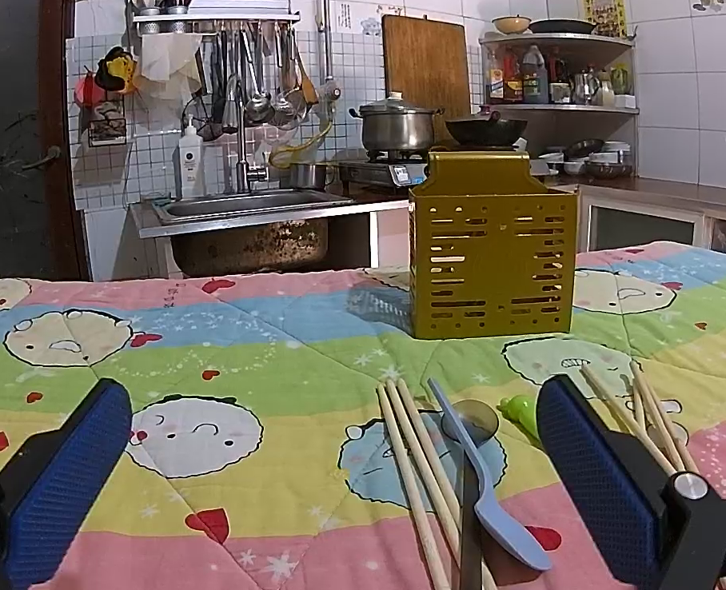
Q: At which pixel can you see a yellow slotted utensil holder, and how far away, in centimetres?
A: <493, 256>, 42.5 cm
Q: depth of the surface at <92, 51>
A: 132.4 cm from the camera.
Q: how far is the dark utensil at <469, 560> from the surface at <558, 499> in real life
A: I get 6.6 cm.
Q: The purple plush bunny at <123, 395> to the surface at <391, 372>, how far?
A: There isn't a purple plush bunny in this view.
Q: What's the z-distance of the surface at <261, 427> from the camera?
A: The surface at <261, 427> sits about 30.8 cm away.
